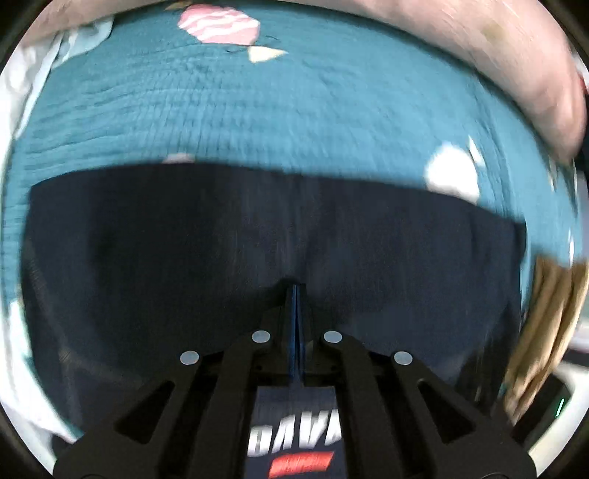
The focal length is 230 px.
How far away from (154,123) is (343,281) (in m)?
0.18

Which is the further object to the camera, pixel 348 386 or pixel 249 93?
pixel 249 93

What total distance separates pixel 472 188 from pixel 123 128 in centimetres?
33.6

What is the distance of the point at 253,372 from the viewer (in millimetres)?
68

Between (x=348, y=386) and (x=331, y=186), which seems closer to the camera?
(x=348, y=386)

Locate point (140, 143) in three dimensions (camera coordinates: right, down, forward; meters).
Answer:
(-0.116, -0.076, 0.135)

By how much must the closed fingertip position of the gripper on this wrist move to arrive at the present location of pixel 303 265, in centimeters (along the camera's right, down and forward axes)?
(0.7, -2.1, 0.6)

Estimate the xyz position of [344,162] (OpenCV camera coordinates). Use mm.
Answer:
(38, -60, 160)

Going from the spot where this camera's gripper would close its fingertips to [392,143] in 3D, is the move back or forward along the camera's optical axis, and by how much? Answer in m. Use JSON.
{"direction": "forward", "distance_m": 0.036}

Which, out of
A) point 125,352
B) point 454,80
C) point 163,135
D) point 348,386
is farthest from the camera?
point 454,80

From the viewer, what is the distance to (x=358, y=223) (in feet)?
0.50

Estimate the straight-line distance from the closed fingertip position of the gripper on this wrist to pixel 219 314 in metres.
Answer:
0.04

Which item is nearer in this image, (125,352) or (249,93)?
(125,352)

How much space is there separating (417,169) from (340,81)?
101 mm

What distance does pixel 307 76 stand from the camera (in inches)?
6.05

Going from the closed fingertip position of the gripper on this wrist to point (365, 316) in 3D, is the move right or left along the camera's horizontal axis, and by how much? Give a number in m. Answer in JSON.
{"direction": "right", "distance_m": 0.048}

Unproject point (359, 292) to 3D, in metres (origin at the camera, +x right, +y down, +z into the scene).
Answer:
(0.043, 0.031, 0.141)

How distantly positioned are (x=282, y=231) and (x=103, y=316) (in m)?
0.13

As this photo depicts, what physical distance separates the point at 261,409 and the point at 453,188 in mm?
247

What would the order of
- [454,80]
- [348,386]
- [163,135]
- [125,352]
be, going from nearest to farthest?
1. [348,386]
2. [125,352]
3. [163,135]
4. [454,80]

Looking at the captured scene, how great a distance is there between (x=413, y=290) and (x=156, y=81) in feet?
0.89

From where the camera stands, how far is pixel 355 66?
16.0cm

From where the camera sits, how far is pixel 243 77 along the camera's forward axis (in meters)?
0.15

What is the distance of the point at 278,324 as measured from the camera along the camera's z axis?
0.09 meters

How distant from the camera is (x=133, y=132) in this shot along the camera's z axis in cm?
13.3

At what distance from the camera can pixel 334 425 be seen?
4.95 inches

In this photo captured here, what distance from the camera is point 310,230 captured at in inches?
5.62
